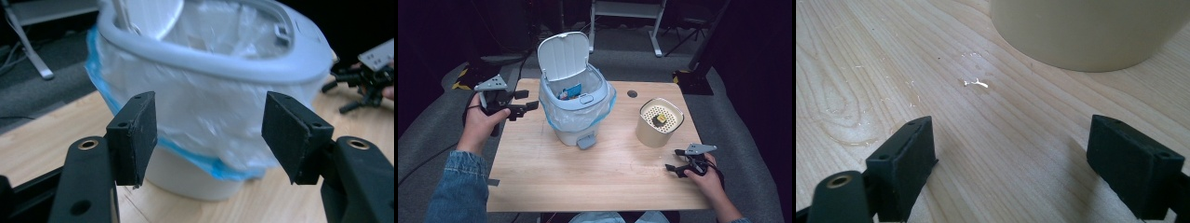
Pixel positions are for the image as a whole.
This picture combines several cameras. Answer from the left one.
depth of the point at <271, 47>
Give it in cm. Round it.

Maybe 22 cm.

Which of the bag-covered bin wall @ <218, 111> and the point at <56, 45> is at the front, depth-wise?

It looks like the bag-covered bin wall @ <218, 111> is nearer.

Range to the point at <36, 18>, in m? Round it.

1.51 m, roughly.

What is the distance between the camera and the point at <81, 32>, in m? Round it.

Estimated at 2.01 m.

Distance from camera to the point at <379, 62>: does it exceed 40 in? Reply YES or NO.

NO.

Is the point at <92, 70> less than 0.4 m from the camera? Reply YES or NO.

YES.

